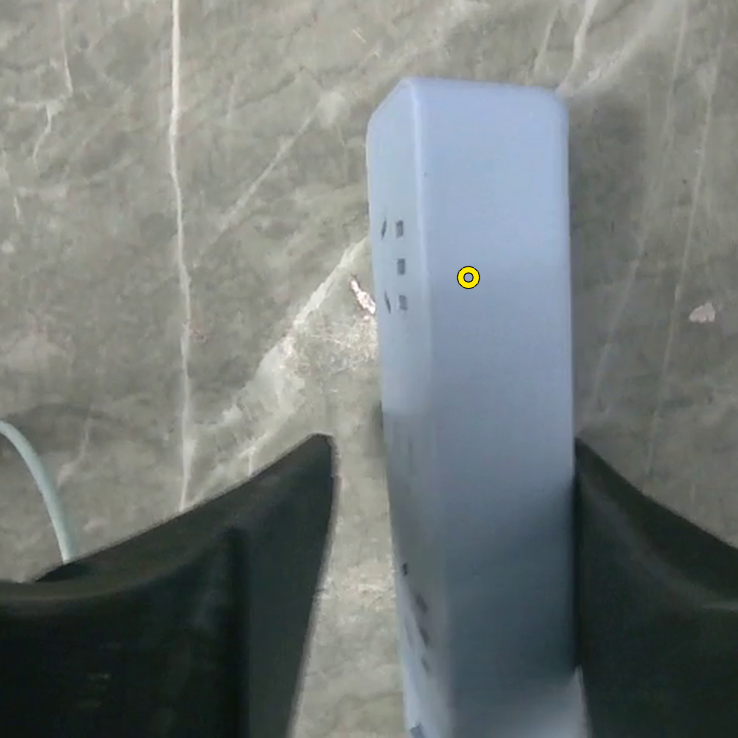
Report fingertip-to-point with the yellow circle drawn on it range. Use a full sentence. The Euclidean distance from the gripper fingertips to the point with the yellow circle drawn on it is 54 mm.
